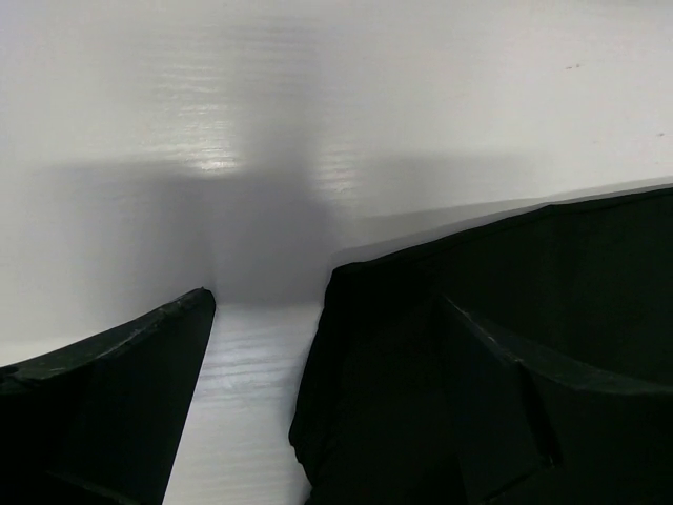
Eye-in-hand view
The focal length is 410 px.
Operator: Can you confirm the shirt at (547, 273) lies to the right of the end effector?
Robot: Yes
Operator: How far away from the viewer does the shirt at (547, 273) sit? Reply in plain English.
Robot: It's 169 mm away.
